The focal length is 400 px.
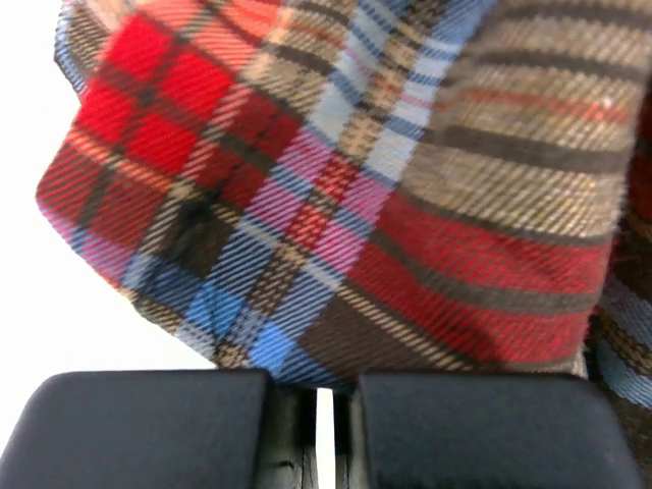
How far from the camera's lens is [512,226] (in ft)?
0.222

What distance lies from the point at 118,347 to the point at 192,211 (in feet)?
0.450

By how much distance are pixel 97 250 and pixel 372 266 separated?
0.052m

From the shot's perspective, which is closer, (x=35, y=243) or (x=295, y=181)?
(x=295, y=181)

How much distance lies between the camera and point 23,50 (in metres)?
0.175

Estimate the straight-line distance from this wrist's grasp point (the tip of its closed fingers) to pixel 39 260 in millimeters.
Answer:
130

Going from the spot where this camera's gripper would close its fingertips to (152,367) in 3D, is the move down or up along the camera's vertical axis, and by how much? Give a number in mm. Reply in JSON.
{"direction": "down", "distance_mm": 36}

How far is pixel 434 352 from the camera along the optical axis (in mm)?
69

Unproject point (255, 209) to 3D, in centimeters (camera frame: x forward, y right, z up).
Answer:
(7.9, -1.5, 0.8)

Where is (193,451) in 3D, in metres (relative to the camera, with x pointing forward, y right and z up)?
(0.034, -0.012, -0.017)

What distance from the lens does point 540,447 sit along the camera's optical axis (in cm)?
3.0

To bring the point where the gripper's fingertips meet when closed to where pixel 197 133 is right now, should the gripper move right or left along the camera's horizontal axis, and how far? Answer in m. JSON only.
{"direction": "left", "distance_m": 0.024}

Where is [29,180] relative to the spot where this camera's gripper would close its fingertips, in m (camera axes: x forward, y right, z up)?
(0.024, -0.131, 0.049)

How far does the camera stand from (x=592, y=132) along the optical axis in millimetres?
65

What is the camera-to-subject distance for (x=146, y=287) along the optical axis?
7.5 cm

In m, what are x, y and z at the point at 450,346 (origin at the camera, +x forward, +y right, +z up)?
(0.069, 0.021, -0.017)

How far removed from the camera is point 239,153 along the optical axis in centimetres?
7.8

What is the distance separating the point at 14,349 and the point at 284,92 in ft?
0.567

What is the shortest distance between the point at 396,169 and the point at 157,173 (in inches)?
1.84

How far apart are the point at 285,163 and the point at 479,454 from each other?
0.206ft

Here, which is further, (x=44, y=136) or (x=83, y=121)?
(x=44, y=136)

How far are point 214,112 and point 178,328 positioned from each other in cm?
4.2

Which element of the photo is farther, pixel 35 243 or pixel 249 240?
pixel 35 243

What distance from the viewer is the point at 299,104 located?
7.9cm

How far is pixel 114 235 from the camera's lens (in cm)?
7.4
